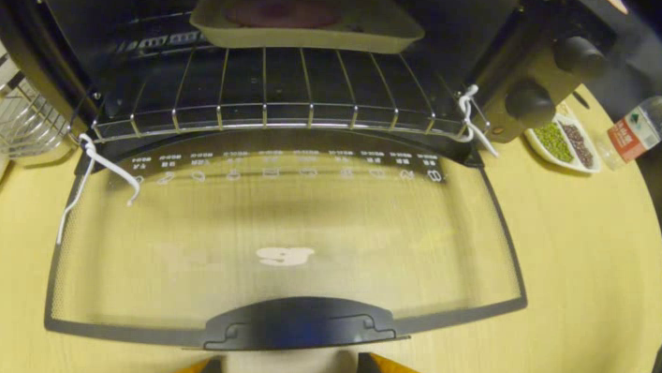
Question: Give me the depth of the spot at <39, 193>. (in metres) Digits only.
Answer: 0.16

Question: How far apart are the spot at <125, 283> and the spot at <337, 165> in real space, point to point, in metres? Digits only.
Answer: 0.17

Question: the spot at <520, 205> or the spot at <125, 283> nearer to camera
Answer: spot at <125, 283>

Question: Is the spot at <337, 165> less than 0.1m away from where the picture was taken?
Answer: no

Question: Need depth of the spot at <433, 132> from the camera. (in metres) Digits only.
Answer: 0.19

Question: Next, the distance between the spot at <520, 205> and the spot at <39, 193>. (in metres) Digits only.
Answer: 0.42

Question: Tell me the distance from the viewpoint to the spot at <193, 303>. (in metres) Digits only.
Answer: 0.15

